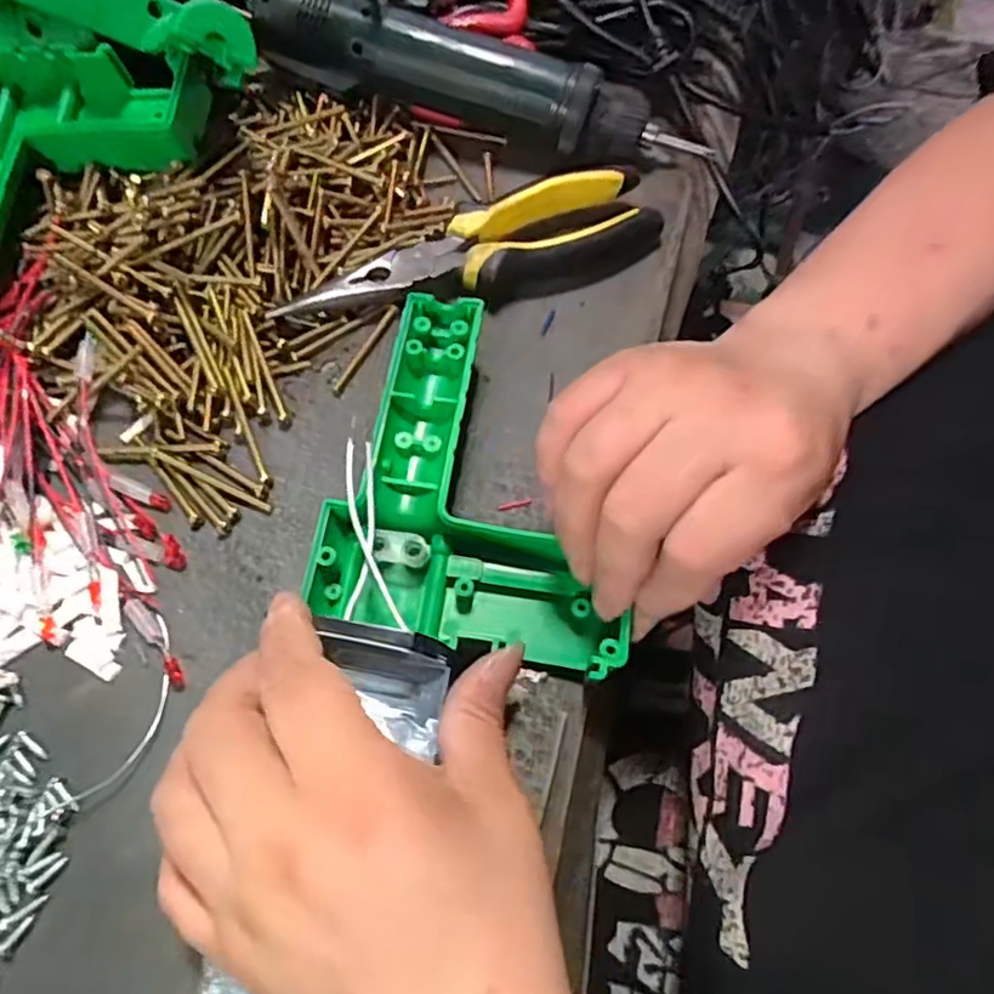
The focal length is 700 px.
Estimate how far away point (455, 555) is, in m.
0.265
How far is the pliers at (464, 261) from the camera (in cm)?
33.6
